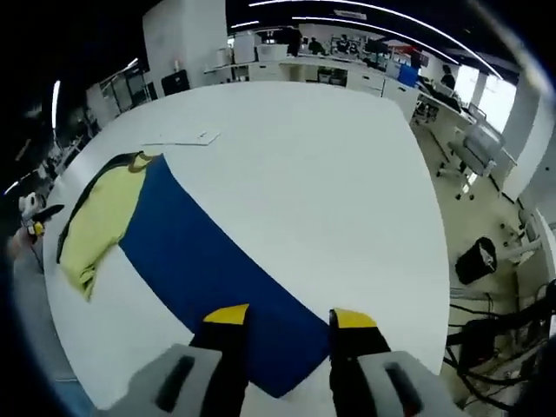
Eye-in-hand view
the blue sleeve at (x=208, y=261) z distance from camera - 7.2 in
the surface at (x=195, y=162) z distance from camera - 11.4 in
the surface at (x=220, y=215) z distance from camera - 8.6 in
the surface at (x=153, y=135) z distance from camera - 16.0 in
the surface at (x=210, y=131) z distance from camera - 14.1 in
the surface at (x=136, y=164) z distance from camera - 12.0 in
